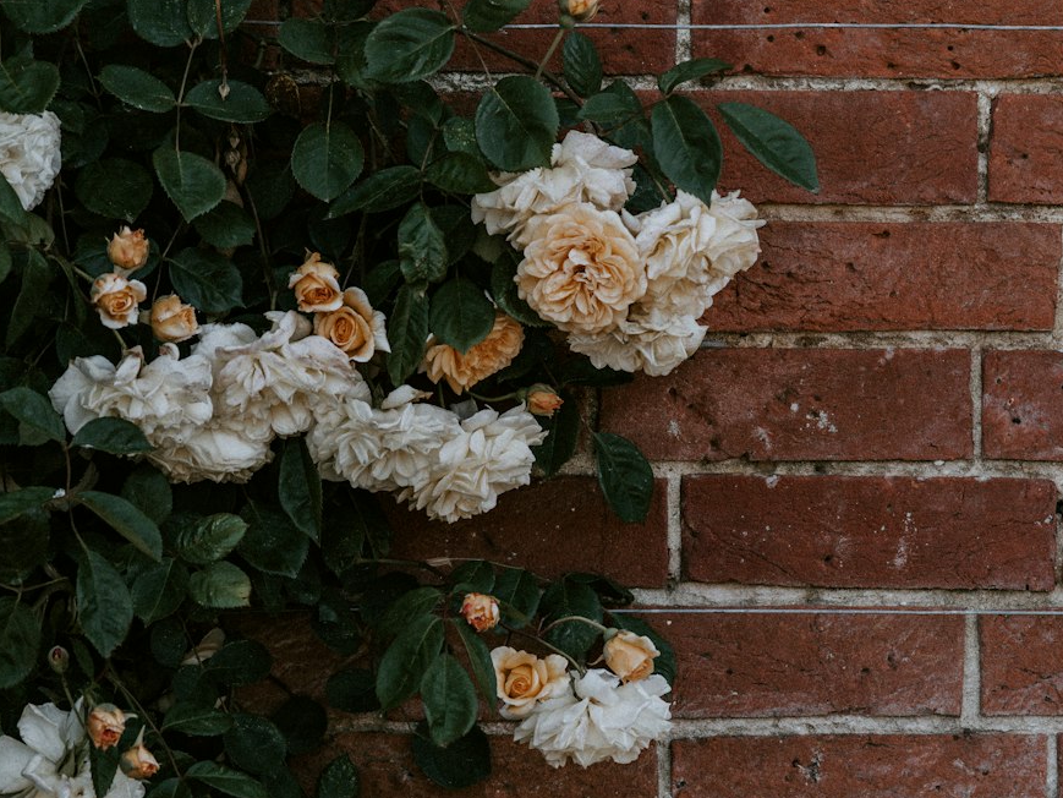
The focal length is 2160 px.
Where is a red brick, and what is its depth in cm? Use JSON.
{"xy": [882, 14], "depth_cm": 127.5}
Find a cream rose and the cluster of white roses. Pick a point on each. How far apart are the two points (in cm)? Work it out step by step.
Cream rose: at (581, 268), depth ≈ 116.5 cm
Cluster of white roses: at (618, 253), depth ≈ 116.3 cm
Offset across the image ≈ 2.2 cm
Depth offset = 116.5 - 116.3 = 0.2 cm
Distance = √(offset across the image² + depth offset²) = √(2.2² + 0.2²) = 2.2 cm
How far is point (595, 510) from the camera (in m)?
1.296
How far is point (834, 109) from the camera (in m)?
1.278
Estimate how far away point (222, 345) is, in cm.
118.4
